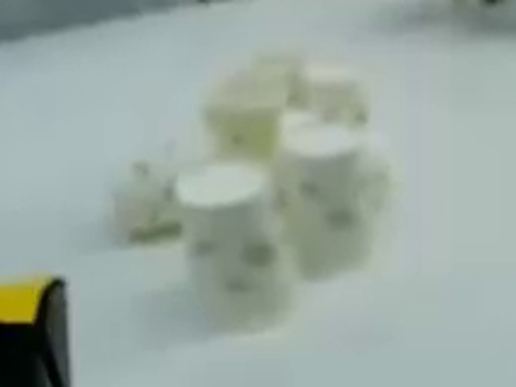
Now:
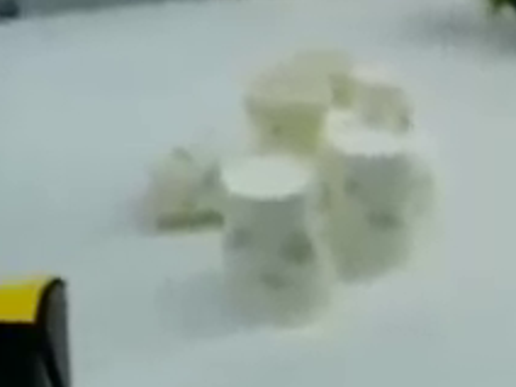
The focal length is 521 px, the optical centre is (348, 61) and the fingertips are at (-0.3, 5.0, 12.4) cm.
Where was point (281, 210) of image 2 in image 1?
[236, 217]
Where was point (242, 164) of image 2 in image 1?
[199, 174]
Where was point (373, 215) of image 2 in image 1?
[331, 214]
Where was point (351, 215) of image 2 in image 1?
[309, 216]
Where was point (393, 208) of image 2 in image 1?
[349, 206]
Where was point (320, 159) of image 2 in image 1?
[274, 163]
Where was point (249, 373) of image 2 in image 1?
[219, 378]
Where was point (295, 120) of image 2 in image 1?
[253, 126]
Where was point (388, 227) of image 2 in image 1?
[346, 225]
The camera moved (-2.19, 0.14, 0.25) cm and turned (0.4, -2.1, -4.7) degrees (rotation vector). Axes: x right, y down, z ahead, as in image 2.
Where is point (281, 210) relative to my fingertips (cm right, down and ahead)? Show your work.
In image 1: (236, 217)
Lens distortion: too large to triangulate
Depth: about 25.1 cm
Right of the camera: about -3.3 cm
Down from the camera: about 7.4 cm
From the fingertips = (right, down, depth) - fingertips = (-3.3, 7.4, 25.1) - (-0.3, 5.0, 12.4) = (-3.0, 2.4, 12.7) cm
Between the fingers? no
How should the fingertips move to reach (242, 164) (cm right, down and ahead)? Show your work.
In image 1: (199, 174)
Lens distortion: too large to triangulate
Depth: about 28.0 cm
Right of the camera: about -5.9 cm
Down from the camera: about 5.7 cm
From the fingertips = (right, down, depth) - fingertips = (-5.9, 5.7, 28.0) - (-0.3, 5.0, 12.4) = (-5.6, 0.7, 15.6) cm
Between the fingers? no
